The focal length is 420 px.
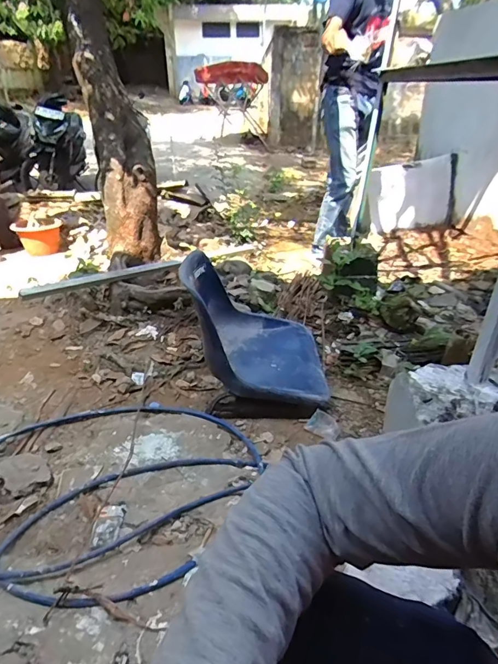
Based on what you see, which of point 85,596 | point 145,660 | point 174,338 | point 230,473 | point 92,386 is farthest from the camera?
point 174,338

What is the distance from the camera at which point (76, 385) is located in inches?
56.89

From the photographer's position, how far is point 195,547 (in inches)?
36.20

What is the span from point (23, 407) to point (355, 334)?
1.251m

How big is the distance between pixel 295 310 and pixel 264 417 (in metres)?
0.683

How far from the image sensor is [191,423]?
1.266 metres

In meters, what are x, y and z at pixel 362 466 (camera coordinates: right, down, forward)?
(0.080, 0.095, 0.294)

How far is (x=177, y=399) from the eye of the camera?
139.3 cm

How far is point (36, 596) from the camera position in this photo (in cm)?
80.7

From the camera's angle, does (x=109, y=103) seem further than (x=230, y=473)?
Yes

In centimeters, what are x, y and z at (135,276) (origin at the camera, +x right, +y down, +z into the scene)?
(-50.6, -24.7, 186.3)

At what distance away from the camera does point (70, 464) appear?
1.128m

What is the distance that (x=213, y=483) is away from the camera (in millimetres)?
1077

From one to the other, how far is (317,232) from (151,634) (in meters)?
2.225

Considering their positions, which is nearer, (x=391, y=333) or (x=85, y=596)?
(x=85, y=596)

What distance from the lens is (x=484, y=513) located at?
0.219 meters

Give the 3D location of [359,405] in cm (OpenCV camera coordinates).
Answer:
(36.1, 24.0, 136.3)

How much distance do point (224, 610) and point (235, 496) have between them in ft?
2.724

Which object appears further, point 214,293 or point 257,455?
point 214,293

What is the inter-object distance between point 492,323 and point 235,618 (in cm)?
99.3

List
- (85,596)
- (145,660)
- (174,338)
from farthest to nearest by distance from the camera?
(174,338) → (85,596) → (145,660)

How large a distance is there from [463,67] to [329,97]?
4.209 ft

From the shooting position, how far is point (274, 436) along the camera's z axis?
1.236 metres
